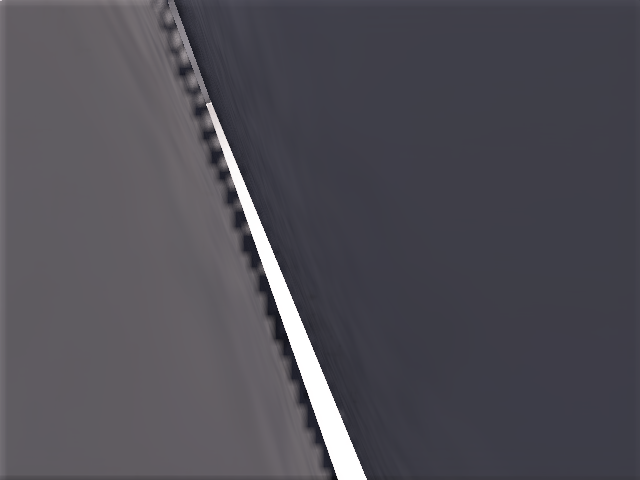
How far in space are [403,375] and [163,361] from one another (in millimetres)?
143

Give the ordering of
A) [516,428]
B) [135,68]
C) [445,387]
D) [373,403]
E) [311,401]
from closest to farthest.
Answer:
[516,428]
[445,387]
[135,68]
[373,403]
[311,401]

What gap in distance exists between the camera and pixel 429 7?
0.061 m

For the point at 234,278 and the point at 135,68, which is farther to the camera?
the point at 234,278

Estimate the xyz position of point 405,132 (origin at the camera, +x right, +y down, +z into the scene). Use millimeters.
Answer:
(25, -32, 85)

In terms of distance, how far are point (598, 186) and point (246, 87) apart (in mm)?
385

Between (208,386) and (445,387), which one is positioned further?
(445,387)

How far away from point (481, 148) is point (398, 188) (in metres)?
0.039

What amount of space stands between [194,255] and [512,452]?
139 millimetres

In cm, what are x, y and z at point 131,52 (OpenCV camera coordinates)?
(-10.6, -10.5, 16.2)

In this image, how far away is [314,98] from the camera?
14.6 cm

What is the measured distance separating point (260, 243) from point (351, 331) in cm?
155.7

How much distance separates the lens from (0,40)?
0.166 feet

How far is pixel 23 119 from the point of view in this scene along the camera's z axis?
0.049m

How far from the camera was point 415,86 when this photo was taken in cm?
7.4

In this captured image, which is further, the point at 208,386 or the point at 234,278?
the point at 234,278

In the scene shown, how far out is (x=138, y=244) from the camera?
0.250 feet

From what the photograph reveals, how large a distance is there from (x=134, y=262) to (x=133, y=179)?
1.36 inches

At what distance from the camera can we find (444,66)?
0.063 metres

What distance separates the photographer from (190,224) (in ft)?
0.486

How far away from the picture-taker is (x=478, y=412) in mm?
102

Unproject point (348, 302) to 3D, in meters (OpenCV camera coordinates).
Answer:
(0.024, 0.052, 0.240)

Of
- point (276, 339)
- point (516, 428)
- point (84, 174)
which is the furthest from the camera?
point (276, 339)
